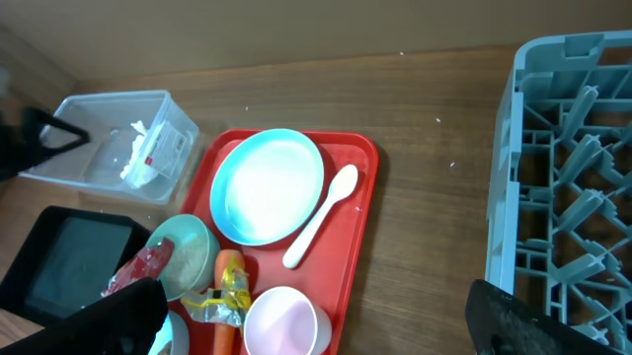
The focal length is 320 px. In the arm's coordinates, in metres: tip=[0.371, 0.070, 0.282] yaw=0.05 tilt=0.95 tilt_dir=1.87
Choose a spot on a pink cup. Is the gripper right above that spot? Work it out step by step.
Pink cup: at (288, 324)
Spot straight below the gripper: (404, 330)
Gap right in the picture ≈ -0.111 m
Gap up in the picture ≈ 0.005 m
Picture right, in the arm's axes = (cos(yaw), sin(yaw)) = (cos(0.05), sin(0.05)) = (0.999, 0.050)
Picture up, in the arm's axes = (-sin(yaw), cos(yaw)) = (-0.050, 0.999)
Move = gap right · picture right + gap up · picture up = -0.111 · (0.999, 0.050) + 0.005 · (-0.050, 0.999) = (-0.111, -0.001) m
New position = tip + move = (0.371, 0.070) + (-0.111, -0.001) = (0.260, 0.069) m
Distance to move = √((-0.111)² + (-0.001)²) = 0.111 m
Lined up (within 0.02 m)? 0.111 ≥ 0.02, so no
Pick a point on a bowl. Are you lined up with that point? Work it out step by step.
Bowl: at (188, 272)
Spot straight below the gripper: (404, 330)
Gap right in the picture ≈ -0.288 m
Gap up in the picture ≈ 0.075 m
Picture right, in the arm's axes = (cos(yaw), sin(yaw)) = (cos(0.05), sin(0.05)) = (0.999, 0.050)
Picture up, in the arm's axes = (-sin(yaw), cos(yaw)) = (-0.050, 0.999)
Move = gap right · picture right + gap up · picture up = -0.288 · (0.999, 0.050) + 0.075 · (-0.050, 0.999) = (-0.291, 0.061) m
New position = tip + move = (0.371, 0.070) + (-0.291, 0.061) = (0.080, 0.131) m
Distance to move = √((-0.291)² + 0.061²) = 0.297 m
Lined up (within 0.02 m)? 0.297 ≥ 0.02, so no
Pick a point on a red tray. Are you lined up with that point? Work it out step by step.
Red tray: at (321, 277)
Spot straight below the gripper: (404, 330)
Gap right in the picture ≈ -0.092 m
Gap up in the picture ≈ 0.061 m
Picture right, in the arm's axes = (cos(yaw), sin(yaw)) = (cos(0.05), sin(0.05)) = (0.999, 0.050)
Picture up, in the arm's axes = (-sin(yaw), cos(yaw)) = (-0.050, 0.999)
Move = gap right · picture right + gap up · picture up = -0.092 · (0.999, 0.050) + 0.061 · (-0.050, 0.999) = (-0.095, 0.056) m
New position = tip + move = (0.371, 0.070) + (-0.095, 0.056) = (0.276, 0.126) m
Distance to move = √((-0.095)² + 0.056²) = 0.110 m
Lined up (within 0.02 m)? 0.110 ≥ 0.02, so no
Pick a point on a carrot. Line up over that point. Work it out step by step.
Carrot: at (224, 330)
Spot straight below the gripper: (404, 330)
Gap right in the picture ≈ -0.210 m
Gap up in the picture ≈ 0.001 m
Picture right, in the arm's axes = (cos(yaw), sin(yaw)) = (cos(0.05), sin(0.05)) = (0.999, 0.050)
Picture up, in the arm's axes = (-sin(yaw), cos(yaw)) = (-0.050, 0.999)
Move = gap right · picture right + gap up · picture up = -0.210 · (0.999, 0.050) + 0.001 · (-0.050, 0.999) = (-0.210, -0.010) m
New position = tip + move = (0.371, 0.070) + (-0.210, -0.010) = (0.161, 0.060) m
Distance to move = √((-0.210)² + (-0.010)²) = 0.210 m
Lined up to begin with (within 0.02 m)? 0.210 ≥ 0.02, so no
